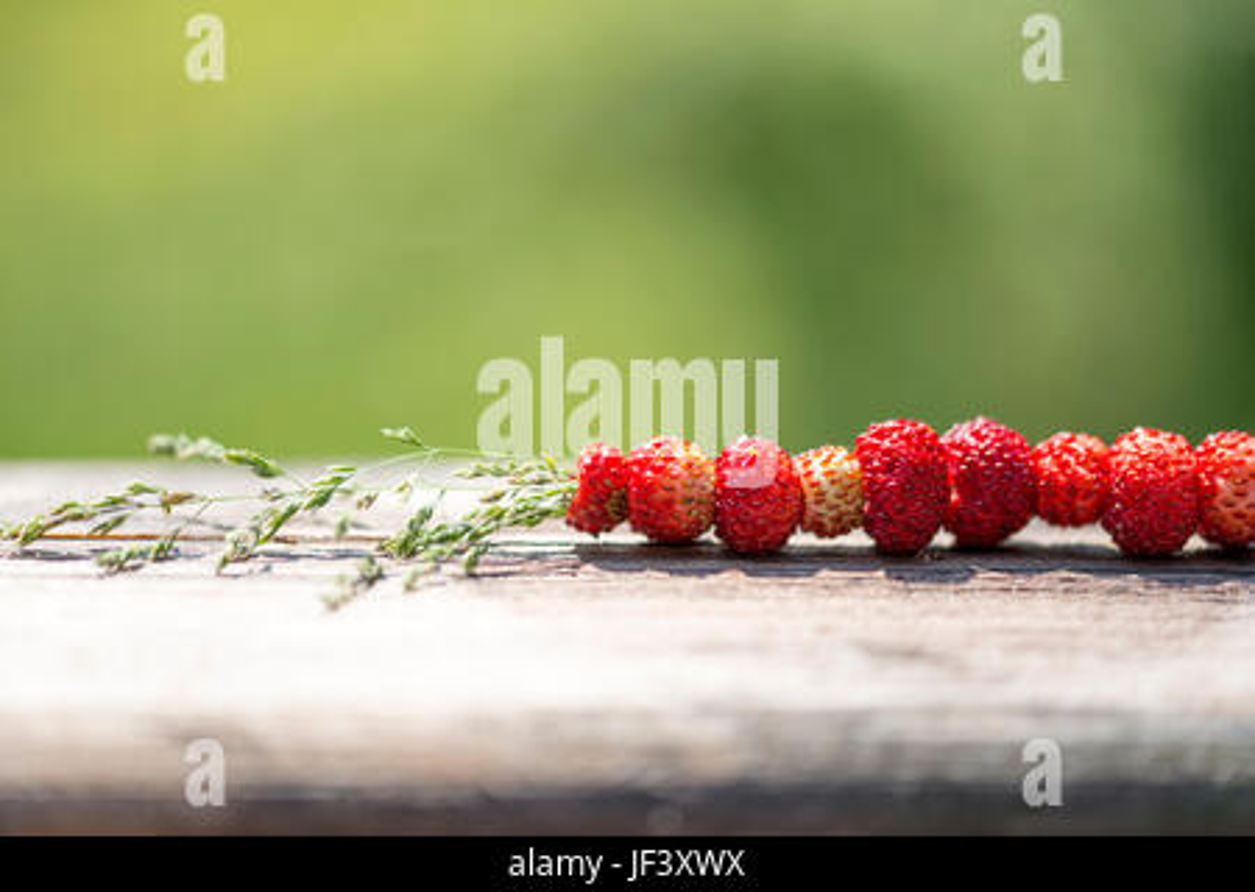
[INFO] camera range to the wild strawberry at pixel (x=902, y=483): 21 cm
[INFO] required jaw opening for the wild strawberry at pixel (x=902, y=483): 1 cm
